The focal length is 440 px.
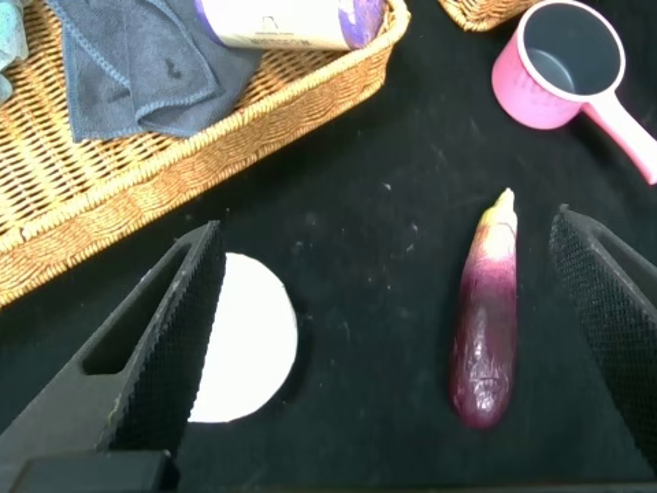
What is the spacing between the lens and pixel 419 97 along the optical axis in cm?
35.1

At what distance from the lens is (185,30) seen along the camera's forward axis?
0.298m

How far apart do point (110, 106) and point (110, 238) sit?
0.295 ft

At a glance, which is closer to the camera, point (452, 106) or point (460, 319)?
point (460, 319)

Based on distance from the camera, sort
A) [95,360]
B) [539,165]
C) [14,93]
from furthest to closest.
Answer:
[539,165], [14,93], [95,360]

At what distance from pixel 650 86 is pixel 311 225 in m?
0.335

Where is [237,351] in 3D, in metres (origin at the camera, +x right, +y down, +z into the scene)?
(-0.055, 0.064, 0.274)

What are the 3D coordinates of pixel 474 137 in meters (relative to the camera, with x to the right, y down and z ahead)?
(0.117, -0.087, 0.346)

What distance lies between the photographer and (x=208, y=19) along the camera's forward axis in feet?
0.979

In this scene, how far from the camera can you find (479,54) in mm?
368

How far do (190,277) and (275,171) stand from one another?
0.782 ft

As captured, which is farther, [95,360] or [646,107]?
[646,107]

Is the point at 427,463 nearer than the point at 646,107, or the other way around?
the point at 427,463

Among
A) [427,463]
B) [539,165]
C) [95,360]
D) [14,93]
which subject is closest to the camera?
[95,360]

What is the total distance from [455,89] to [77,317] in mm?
322

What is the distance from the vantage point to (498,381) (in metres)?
0.263

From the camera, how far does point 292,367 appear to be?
292mm

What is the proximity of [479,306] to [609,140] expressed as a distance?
0.684ft

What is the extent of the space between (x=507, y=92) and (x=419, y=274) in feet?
0.533

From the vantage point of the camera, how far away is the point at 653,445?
0.080m

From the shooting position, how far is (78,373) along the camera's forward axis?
0.235 ft

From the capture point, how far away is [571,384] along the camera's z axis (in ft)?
1.003

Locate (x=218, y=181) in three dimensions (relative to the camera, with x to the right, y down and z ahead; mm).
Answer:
(-77, -46, 315)
